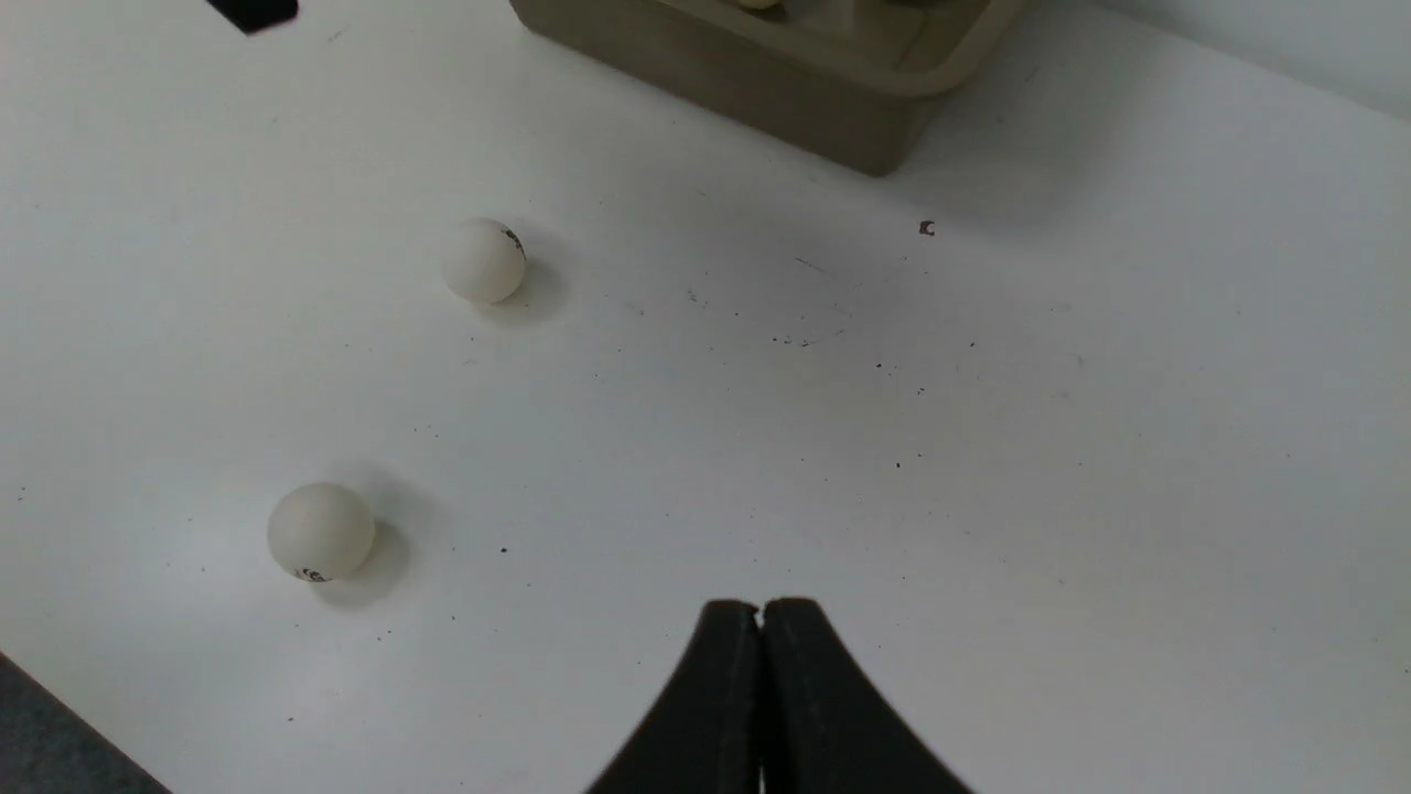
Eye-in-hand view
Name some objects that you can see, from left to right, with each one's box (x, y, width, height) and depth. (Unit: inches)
white ping pong ball: [268, 483, 108, 99], 16.0 in
white ping pong ball: [442, 218, 85, 87], 18.6 in
olive green plastic bin: [510, 0, 513, 175], 17.6 in

